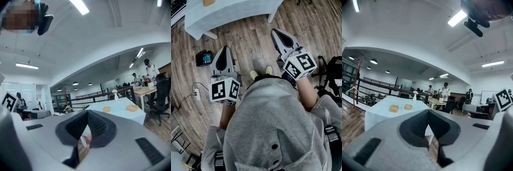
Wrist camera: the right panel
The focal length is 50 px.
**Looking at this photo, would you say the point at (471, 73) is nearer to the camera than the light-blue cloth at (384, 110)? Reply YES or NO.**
NO

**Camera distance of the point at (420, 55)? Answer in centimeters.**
165.1 centimeters

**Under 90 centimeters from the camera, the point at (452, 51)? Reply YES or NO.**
NO

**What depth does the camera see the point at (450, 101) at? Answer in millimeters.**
1333 millimeters

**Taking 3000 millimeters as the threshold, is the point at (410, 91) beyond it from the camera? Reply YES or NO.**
NO

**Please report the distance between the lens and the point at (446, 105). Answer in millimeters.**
1370 millimeters

